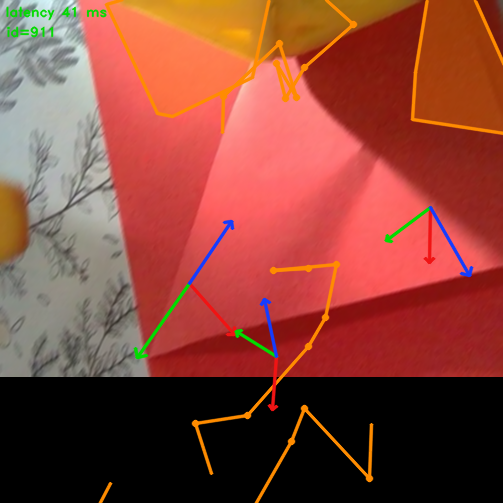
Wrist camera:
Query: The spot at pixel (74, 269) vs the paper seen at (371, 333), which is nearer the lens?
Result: The paper seen at (371, 333) sits closer.
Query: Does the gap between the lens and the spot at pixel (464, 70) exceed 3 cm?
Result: Yes
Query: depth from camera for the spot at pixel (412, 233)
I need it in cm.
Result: The depth is 8.1 cm.
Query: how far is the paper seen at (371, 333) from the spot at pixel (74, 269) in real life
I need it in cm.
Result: About 8.9 cm, straight-line.
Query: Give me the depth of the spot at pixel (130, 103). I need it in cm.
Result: The depth is 12.1 cm.
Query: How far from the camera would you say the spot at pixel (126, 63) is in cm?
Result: Its depth is about 12.2 cm.
